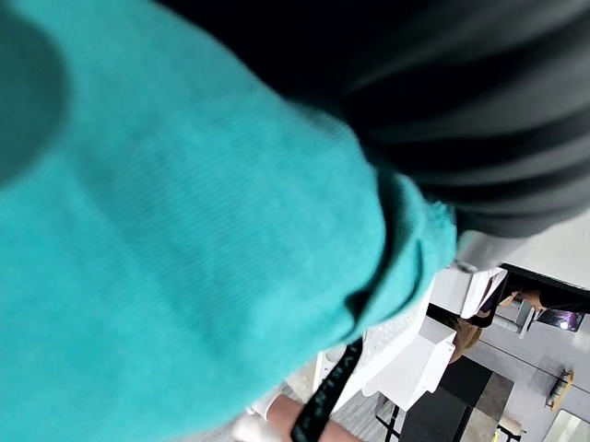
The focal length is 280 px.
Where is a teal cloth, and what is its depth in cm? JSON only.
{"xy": [191, 216], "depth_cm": 4.9}
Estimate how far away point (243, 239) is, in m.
0.05
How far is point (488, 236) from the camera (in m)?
0.10
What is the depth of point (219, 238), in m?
0.05
